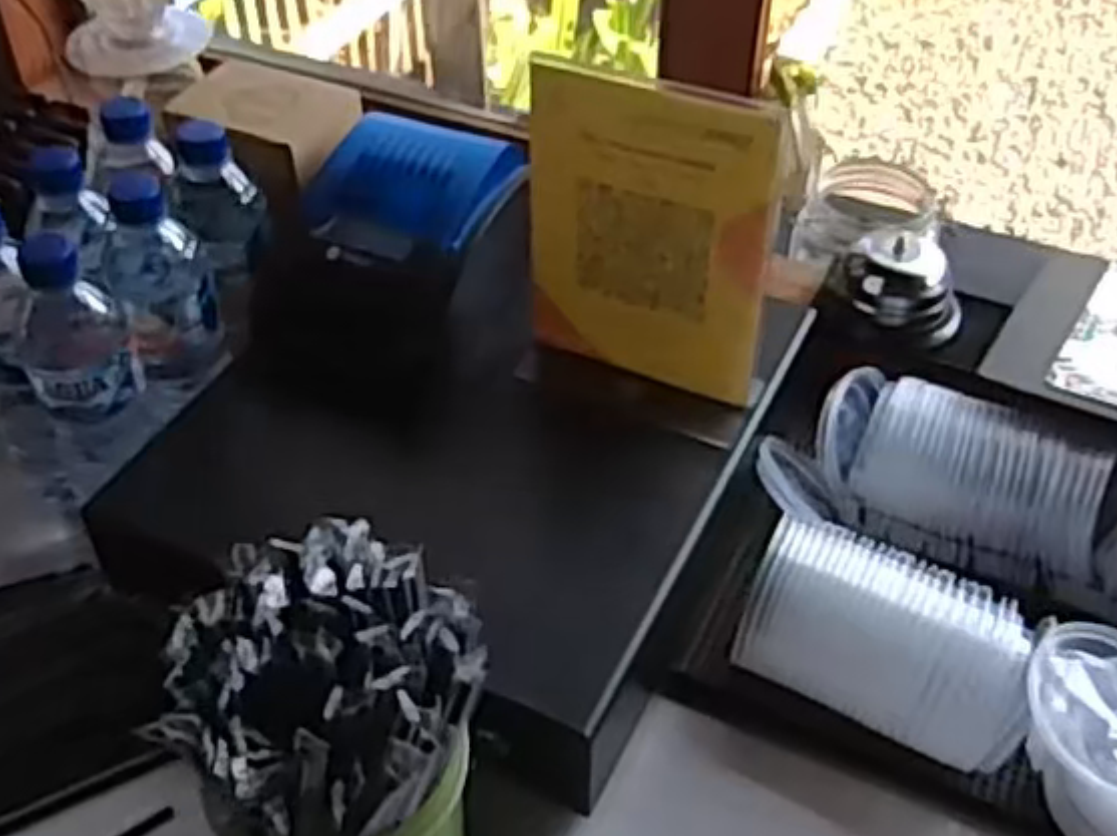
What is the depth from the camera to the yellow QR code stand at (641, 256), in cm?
72.3
